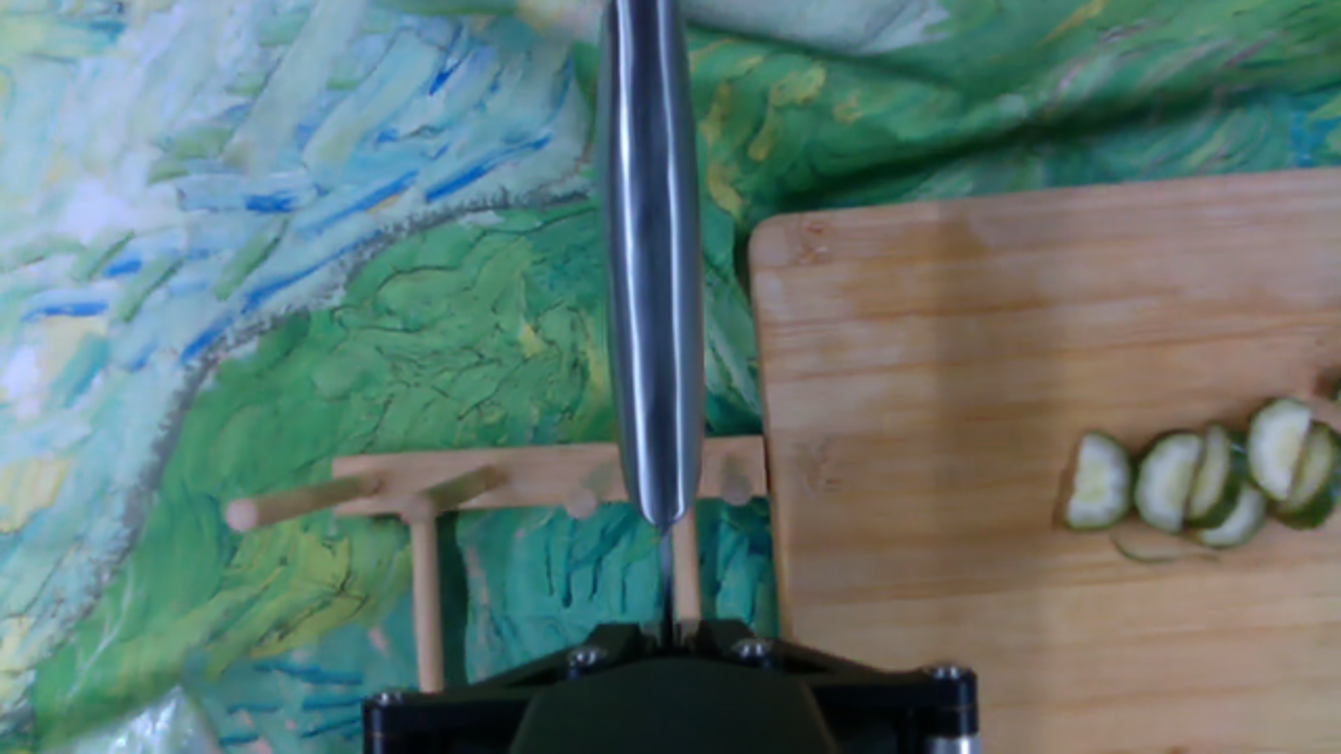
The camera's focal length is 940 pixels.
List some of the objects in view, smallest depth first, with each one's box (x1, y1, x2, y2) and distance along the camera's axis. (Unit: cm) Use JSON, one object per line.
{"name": "cucumber slice", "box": [1247, 398, 1312, 503], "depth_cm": 32.4}
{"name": "cucumber slice", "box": [1196, 482, 1268, 549], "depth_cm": 32.4}
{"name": "cucumber slice", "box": [1186, 425, 1247, 528], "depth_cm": 32.5}
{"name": "cucumber slice", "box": [1134, 431, 1203, 534], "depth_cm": 32.7}
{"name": "cucumber slice", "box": [1064, 431, 1131, 530], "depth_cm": 33.1}
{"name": "wooden cutting board", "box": [752, 170, 1341, 754], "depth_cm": 33.7}
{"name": "wooden rack", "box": [226, 436, 767, 693], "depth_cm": 34.2}

